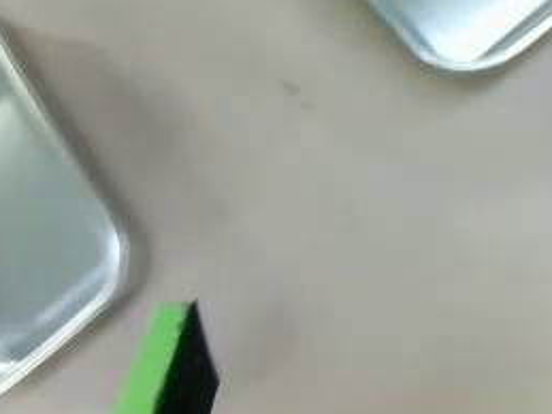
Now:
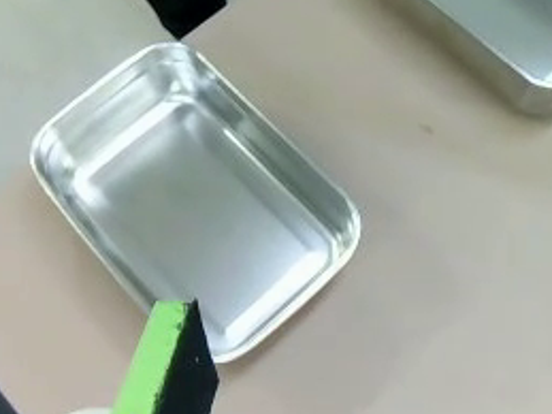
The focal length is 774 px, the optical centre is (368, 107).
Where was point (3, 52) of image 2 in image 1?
out of view
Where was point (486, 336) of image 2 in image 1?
[326, 398]
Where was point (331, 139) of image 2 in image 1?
[161, 92]
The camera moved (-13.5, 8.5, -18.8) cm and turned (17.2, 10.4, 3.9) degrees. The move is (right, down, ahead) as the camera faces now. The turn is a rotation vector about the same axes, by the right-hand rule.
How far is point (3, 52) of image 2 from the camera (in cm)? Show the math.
Match in image 1: out of view, so can't triangulate
Depth by eye ≈ 156.1 cm
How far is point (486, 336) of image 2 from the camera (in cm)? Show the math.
Match in image 1: (326, 398)
Lens distortion: too large to triangulate
Depth by eye ≈ 45.8 cm
